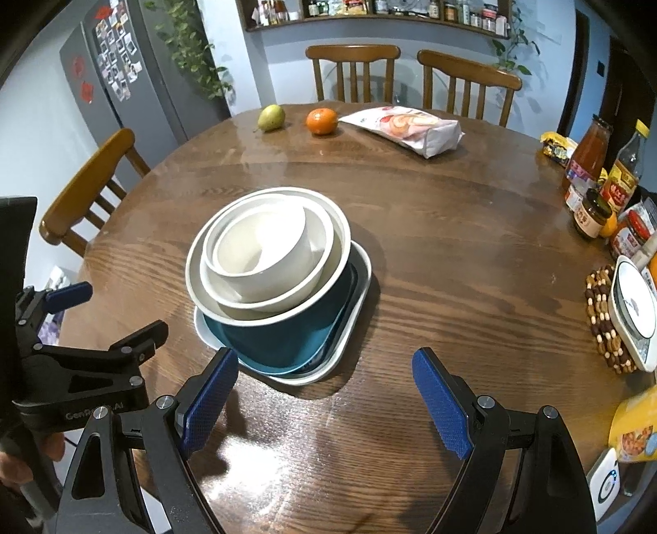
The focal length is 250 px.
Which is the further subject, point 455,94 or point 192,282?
point 455,94

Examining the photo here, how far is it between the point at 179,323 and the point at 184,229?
157mm

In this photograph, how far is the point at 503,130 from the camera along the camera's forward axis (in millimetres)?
432

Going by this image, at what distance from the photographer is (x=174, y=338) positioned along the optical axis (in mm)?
232

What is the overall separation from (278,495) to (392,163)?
43.3 cm

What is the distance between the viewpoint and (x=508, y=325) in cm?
20.0

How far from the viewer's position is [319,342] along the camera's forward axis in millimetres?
193

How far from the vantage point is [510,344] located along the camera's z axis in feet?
0.623

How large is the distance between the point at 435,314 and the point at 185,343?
24.8cm

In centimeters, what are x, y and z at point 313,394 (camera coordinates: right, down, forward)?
(-1.0, 9.3, 19.2)

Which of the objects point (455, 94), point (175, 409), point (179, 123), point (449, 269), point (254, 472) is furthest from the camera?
point (179, 123)

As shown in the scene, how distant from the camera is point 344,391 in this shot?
0.629 ft

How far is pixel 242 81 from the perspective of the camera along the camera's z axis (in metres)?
1.013

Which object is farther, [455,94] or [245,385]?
[455,94]

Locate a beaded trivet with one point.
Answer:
(608, 325)

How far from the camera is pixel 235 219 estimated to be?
20.2 cm

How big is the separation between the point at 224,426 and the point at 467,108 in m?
1.202

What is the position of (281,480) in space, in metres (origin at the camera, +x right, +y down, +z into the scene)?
(-0.036, 0.158, 0.154)
